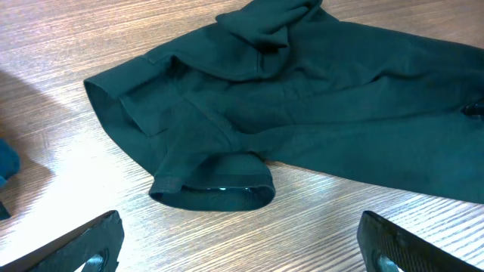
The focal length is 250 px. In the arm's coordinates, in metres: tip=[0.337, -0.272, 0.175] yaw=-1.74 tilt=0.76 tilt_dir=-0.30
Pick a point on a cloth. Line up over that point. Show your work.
Cloth: at (290, 86)
Where the gripper would land: (220, 214)
Offset right in the image ≈ 0.082 m
Offset up in the image ≈ 0.155 m
Image right, in the arm's axes = (cos(yaw), sin(yaw)) = (cos(-1.74), sin(-1.74)) = (-0.168, -0.986)
Image up, in the arm's axes = (-sin(yaw), cos(yaw)) = (0.986, -0.168)
Move = offset right · image right + offset up · image up = 0.082 · (-0.168, -0.986) + 0.155 · (0.986, -0.168) = (0.139, -0.107) m
Target = tip + move = (0.337, -0.272) + (0.139, -0.107) = (0.476, -0.379) m
Length of the move = √(0.139² + (-0.107)²) = 0.175 m
Lined up to begin with (within 0.02 m)? 0.175 ≥ 0.02, so no
